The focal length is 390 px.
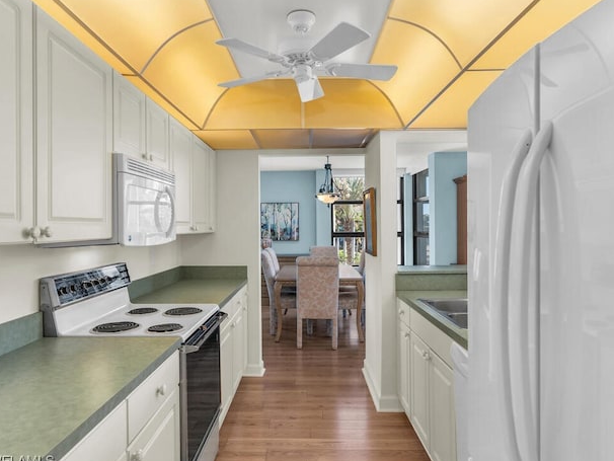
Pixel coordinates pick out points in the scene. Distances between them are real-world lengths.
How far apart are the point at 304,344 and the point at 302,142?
240 centimetres

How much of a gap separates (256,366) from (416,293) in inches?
67.0

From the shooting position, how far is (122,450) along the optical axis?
3.91 ft

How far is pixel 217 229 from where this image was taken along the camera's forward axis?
3635 millimetres

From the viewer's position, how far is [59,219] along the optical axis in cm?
139

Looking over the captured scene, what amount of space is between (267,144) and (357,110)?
925mm

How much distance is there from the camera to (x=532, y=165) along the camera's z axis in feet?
2.21

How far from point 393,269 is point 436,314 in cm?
86

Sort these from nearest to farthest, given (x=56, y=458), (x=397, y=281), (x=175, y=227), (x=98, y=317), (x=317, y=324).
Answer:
(x=56, y=458) → (x=98, y=317) → (x=175, y=227) → (x=397, y=281) → (x=317, y=324)

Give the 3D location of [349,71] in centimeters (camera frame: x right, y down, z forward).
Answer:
(21, -80, 195)

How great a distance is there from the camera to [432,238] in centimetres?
546

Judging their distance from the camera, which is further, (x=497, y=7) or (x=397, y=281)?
(x=397, y=281)

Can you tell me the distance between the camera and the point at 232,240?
3635 millimetres

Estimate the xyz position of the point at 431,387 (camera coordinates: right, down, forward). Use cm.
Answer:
(69, 88, 217)

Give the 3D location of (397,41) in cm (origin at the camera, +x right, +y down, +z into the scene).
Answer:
(48, -100, 206)

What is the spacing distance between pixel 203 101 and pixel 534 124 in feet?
7.87

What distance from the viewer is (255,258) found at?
3.64 metres

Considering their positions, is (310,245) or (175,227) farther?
(310,245)

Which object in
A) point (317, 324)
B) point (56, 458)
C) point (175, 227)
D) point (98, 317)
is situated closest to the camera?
point (56, 458)

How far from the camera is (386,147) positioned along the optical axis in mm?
2977

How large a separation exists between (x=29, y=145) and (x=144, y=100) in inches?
39.9

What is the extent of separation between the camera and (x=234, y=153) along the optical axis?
363cm

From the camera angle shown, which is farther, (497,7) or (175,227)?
(175,227)
